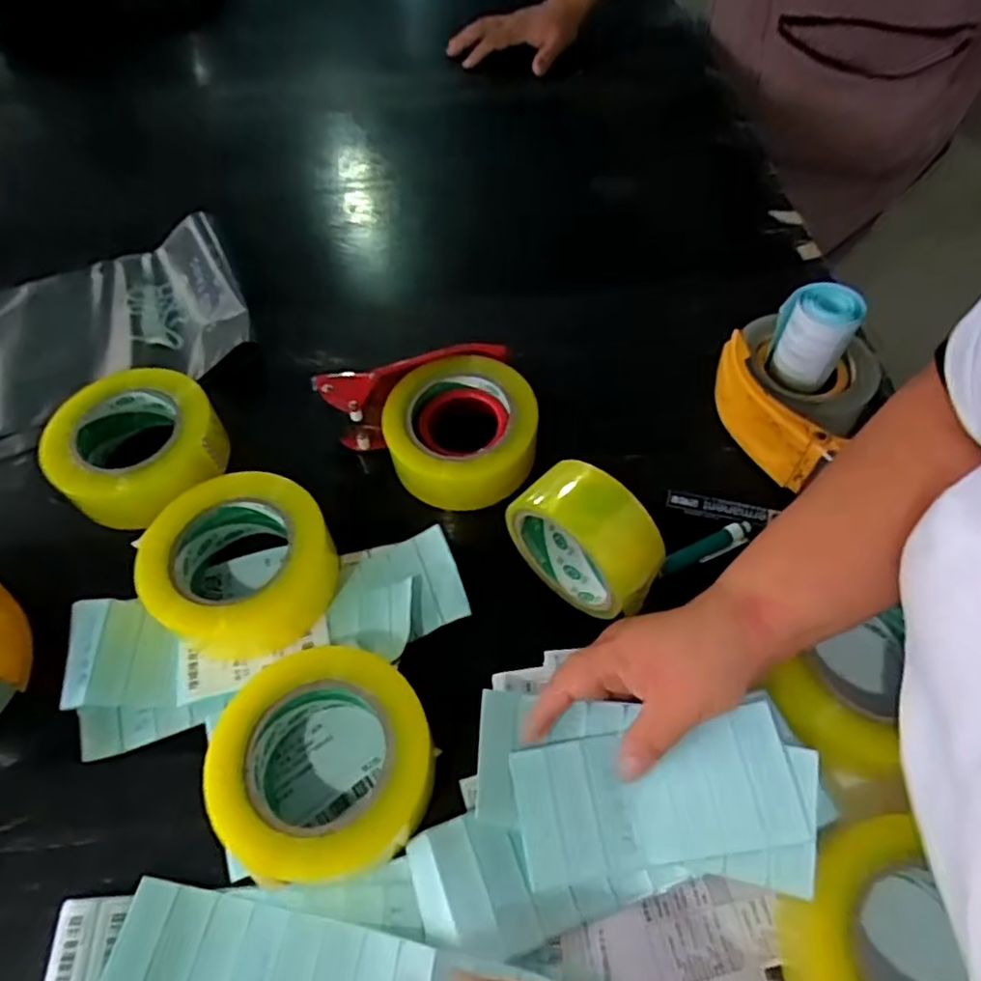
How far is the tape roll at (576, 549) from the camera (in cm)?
46.8
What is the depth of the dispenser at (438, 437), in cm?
54.7
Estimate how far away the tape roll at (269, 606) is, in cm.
48.9
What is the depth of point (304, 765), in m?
0.383
